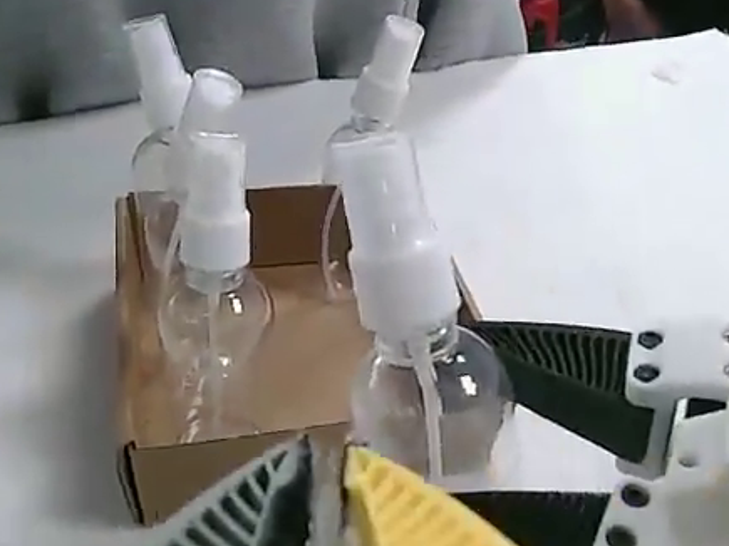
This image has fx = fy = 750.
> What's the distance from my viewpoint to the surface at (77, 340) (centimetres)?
37.7 cm
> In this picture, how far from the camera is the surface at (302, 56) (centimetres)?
58.4 cm
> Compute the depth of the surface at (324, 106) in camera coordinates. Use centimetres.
59.2 cm
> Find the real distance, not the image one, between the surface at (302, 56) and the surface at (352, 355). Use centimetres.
29.3 cm
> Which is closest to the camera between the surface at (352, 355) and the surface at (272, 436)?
the surface at (272, 436)
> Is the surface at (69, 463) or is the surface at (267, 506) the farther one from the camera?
the surface at (69, 463)
